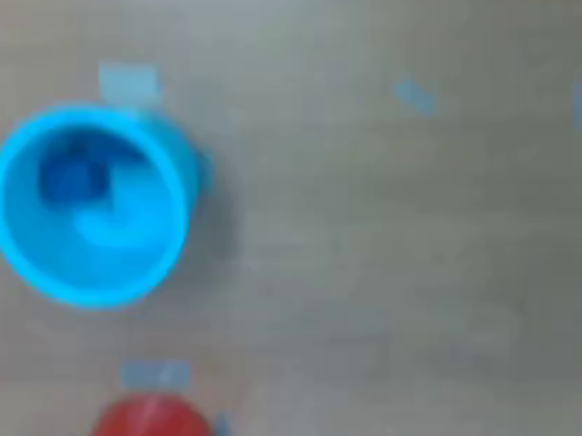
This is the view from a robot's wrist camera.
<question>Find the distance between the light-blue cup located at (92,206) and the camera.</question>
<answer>~50.4 cm</answer>
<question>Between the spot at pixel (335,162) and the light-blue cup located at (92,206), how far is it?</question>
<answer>~14.3 cm</answer>
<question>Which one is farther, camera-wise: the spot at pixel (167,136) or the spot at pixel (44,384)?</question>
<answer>the spot at pixel (44,384)</answer>
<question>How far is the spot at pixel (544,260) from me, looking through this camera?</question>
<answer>~49.4 cm</answer>
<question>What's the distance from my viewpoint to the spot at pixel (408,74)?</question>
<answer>~46.9 cm</answer>
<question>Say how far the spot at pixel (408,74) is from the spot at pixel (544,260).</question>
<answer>~13.4 cm</answer>
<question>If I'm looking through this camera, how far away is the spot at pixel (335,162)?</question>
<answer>~48.8 cm</answer>
